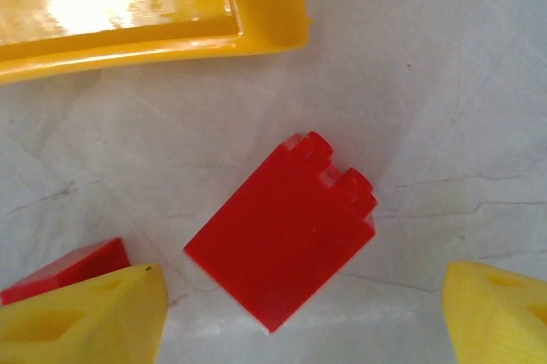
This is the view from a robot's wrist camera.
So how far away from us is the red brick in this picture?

10 cm

